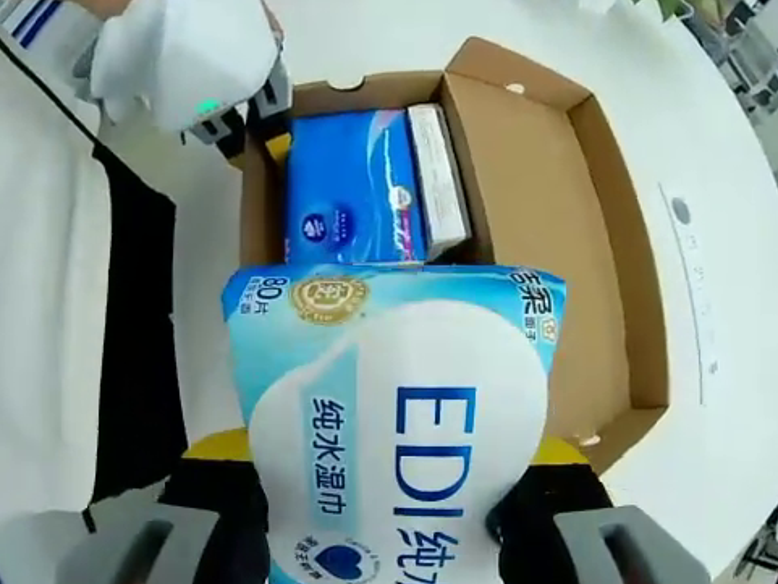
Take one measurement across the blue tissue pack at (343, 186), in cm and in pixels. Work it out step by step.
True size: about 9.5 cm
Opposite edges: (287, 186), (416, 186)
Size in the image = 416 - 287 = 129 px
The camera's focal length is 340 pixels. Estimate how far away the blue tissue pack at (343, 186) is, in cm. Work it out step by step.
Distance = focal length * true size / size in the image = 340 * 9.5 / 129 = 25.0 cm
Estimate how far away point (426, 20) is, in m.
0.36
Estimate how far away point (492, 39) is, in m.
0.35
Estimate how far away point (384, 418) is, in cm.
6.9
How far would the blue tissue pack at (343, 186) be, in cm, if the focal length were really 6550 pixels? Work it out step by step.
Distance = focal length * true size / size in the image = 6550 * 9.5 / 129 = 482.4 cm
